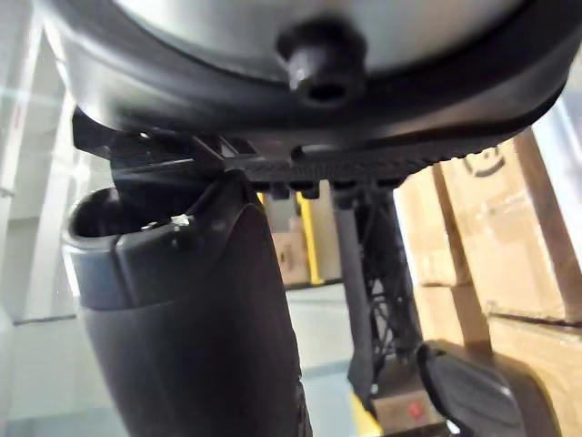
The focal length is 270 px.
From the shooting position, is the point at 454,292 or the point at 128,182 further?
the point at 454,292

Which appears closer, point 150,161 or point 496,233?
point 150,161

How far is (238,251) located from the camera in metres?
0.064

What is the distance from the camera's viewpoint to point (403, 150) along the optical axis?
0.068 m

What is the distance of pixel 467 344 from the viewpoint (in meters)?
0.422

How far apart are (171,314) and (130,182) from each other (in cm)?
3.2

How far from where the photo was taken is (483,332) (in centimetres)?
40.4

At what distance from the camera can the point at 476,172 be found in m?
0.370

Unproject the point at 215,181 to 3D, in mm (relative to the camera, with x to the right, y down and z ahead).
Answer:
(-19, -10, 65)

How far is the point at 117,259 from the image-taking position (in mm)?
51

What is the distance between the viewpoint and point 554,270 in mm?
280

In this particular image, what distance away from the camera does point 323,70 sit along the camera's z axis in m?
0.047

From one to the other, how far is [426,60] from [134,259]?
66mm

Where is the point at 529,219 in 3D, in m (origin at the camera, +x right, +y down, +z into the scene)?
(0.258, -0.004, 0.302)

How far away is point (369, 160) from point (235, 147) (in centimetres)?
3.5

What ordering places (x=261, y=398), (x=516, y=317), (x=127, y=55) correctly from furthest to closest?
1. (x=516, y=317)
2. (x=261, y=398)
3. (x=127, y=55)

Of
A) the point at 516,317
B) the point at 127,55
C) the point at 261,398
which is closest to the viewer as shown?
the point at 127,55

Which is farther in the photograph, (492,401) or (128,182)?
(492,401)

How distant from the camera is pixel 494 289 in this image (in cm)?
35.6

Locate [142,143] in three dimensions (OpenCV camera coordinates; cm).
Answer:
(-3.5, -1.8, 6.2)

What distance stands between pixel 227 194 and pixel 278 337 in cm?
4.1

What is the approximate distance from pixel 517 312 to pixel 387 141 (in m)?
0.377

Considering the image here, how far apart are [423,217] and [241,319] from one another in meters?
0.488
